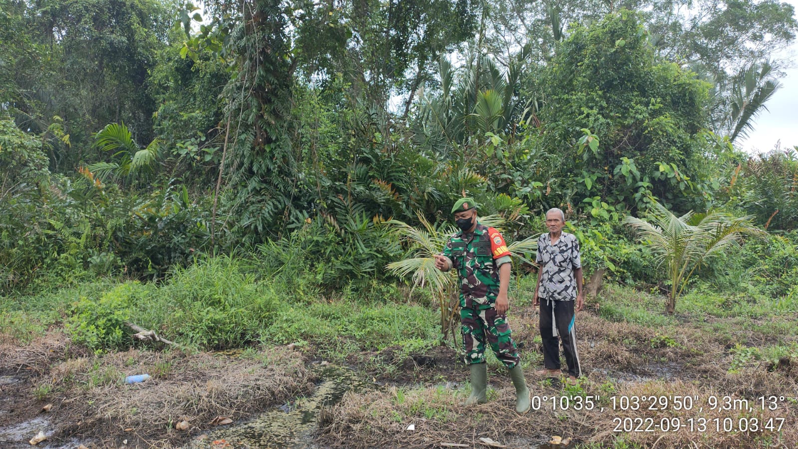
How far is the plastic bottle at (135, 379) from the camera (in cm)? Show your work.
Endpoints: (124, 380), (150, 377)
Actual size ≈ 22.8 cm
Apparent size = sqrt((150 - 124)^2 + (380 - 377)^2) = 26 px
Focal length ≈ 520 px
Distance = focal length * actual size / apparent size = 520 * 22.8 / 26 = 456.0 cm
